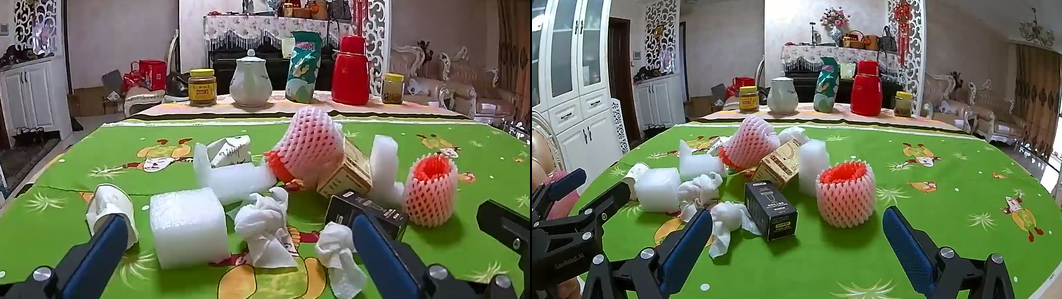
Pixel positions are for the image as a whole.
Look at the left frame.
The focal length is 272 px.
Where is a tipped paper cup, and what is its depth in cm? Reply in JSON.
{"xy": [110, 202], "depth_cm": 25.3}
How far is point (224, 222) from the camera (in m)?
0.24
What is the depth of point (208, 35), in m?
2.34
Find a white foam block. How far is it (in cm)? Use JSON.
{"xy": [189, 229], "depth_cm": 22.3}
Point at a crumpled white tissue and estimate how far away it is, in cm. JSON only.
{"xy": [264, 229], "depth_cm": 23.8}
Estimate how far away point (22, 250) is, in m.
0.22
